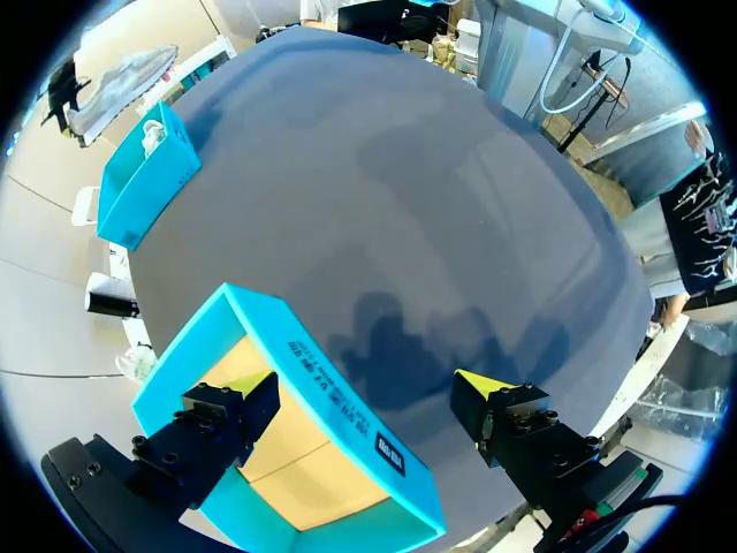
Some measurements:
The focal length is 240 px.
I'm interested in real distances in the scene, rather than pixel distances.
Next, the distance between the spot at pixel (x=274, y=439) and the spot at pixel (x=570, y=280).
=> About 0.57 m.
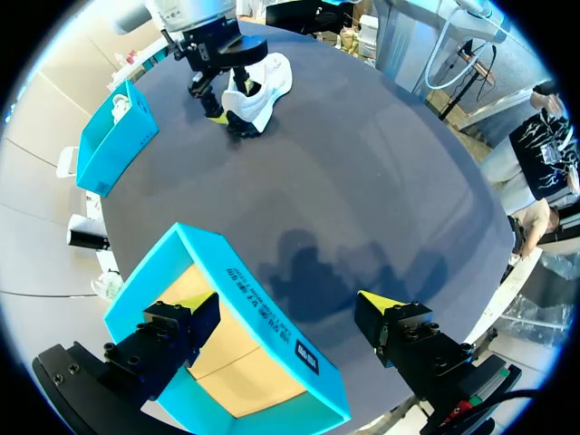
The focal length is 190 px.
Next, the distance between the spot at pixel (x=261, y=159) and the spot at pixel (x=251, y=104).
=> About 0.12 m.
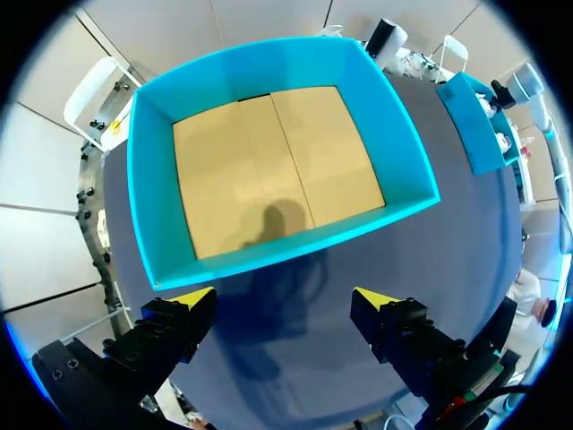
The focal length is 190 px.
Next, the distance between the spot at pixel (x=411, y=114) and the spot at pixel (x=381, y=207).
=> About 0.28 m.
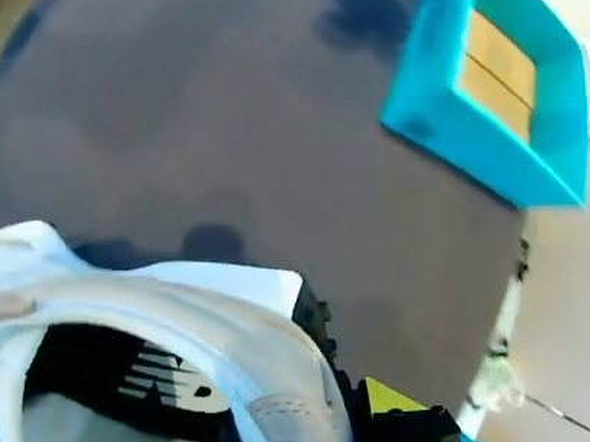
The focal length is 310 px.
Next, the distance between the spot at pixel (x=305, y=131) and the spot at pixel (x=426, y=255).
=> About 0.23 m.
